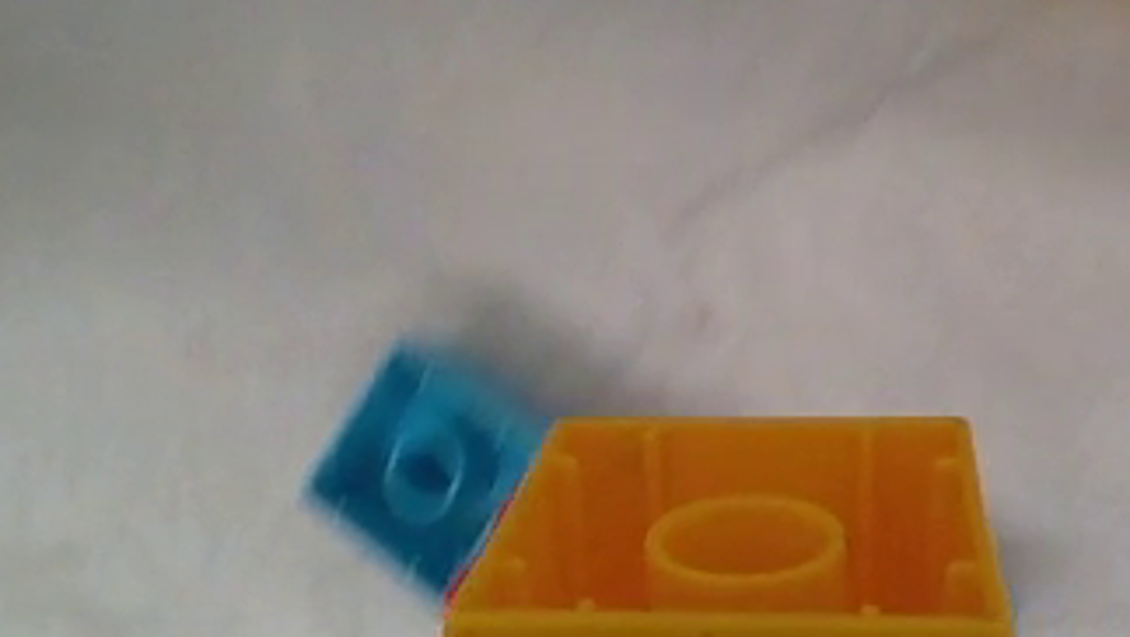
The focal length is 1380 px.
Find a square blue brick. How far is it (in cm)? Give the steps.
Location: (425, 470)
Opposite edges: (375, 545), (482, 376)
Apparent size = sqrt((482 - 375)^2 + (545 - 376)^2) = 200 px
Actual size: about 3.3 cm
Distance = focal length * actual size / apparent size = 1380 * 3.3 / 200 = 22.8 cm
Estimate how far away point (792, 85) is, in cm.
23.4
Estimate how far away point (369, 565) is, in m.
0.250
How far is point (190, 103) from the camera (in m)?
0.260
